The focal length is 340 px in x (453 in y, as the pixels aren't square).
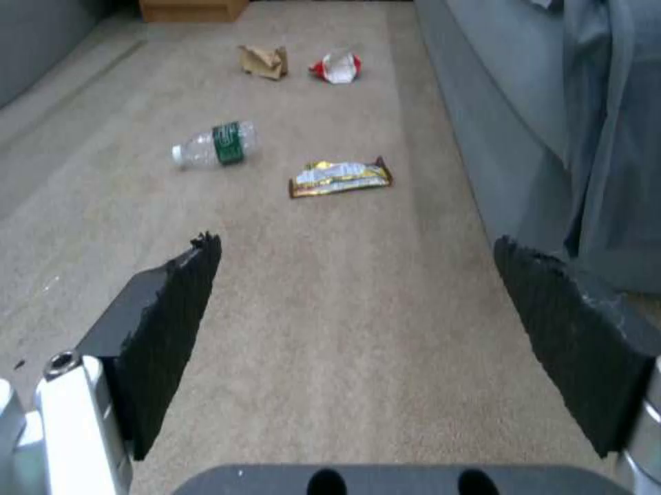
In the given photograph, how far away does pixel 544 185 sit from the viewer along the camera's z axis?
1.349ft

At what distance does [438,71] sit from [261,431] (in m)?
0.909

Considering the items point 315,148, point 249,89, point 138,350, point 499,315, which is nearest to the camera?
point 138,350

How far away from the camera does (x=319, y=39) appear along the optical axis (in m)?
1.298

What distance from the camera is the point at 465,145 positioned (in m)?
0.706

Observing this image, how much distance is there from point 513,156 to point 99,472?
20.60 inches

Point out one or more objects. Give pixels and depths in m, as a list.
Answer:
- bottle (215, 144): 0.711 m

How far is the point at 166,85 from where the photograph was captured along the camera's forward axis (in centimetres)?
103.7

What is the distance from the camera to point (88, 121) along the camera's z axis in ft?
2.919

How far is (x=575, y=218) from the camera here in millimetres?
368

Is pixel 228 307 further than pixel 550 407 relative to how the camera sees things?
Yes

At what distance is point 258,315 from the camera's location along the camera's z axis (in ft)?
1.612

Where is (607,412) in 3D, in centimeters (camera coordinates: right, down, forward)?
(6.6, 2.9, 7.9)

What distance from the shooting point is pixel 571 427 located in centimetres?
38.4

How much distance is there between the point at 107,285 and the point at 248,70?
73.9 centimetres

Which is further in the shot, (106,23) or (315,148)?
(106,23)

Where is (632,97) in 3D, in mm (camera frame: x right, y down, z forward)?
(276, -104, 307)

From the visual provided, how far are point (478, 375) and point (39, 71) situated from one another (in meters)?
1.395
